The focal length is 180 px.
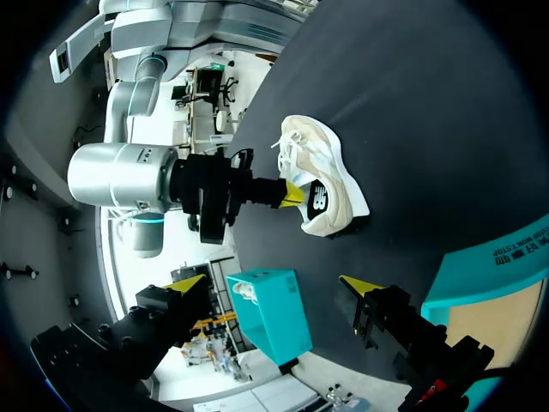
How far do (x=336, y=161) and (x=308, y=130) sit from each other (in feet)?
0.282

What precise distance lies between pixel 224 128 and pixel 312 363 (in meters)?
3.557

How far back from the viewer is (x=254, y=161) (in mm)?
686

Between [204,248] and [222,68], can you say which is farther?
[222,68]

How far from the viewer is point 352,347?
0.332m

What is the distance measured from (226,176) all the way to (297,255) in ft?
1.191

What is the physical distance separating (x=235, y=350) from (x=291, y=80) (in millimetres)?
3364

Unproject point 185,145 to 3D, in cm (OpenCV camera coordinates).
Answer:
(-169.4, -126.2, 306.7)

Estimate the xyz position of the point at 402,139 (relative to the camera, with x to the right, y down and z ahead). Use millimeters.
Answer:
(204, -112, 216)

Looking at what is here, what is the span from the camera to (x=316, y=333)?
1.504 feet

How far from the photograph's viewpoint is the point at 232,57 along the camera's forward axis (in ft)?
9.887

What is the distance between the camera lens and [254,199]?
0.853 feet

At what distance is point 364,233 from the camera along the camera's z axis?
31.1 cm

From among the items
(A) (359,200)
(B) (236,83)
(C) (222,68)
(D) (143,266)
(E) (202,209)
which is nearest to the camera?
(E) (202,209)

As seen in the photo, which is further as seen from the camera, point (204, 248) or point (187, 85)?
point (187, 85)

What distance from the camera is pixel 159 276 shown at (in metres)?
2.557

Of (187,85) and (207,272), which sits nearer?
(207,272)

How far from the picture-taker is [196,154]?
22.5 centimetres

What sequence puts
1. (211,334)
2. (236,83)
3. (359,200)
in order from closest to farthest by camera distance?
(359,200) → (211,334) → (236,83)

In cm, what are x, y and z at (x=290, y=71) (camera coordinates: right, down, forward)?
(5.0, -40.5, 41.4)

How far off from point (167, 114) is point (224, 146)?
1.922 m

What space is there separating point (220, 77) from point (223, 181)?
199.76 inches

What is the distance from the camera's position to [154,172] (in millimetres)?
179
